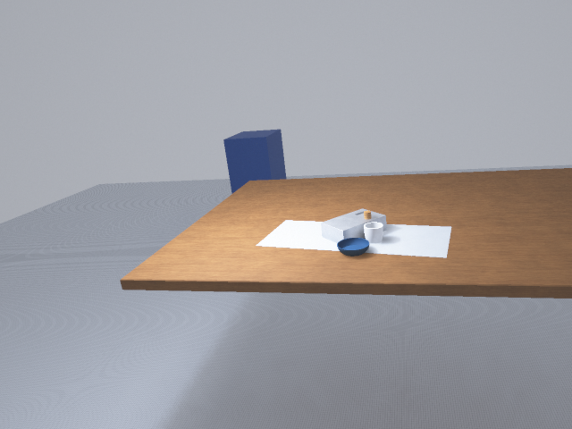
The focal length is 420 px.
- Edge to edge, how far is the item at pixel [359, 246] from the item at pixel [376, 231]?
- About 2.1 cm
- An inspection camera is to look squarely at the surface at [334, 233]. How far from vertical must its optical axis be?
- About 89 deg
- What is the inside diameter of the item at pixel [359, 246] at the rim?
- About 7.7 cm
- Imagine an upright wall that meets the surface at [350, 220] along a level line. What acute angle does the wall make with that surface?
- About 90 deg
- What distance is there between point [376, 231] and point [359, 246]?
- About 5.7 cm
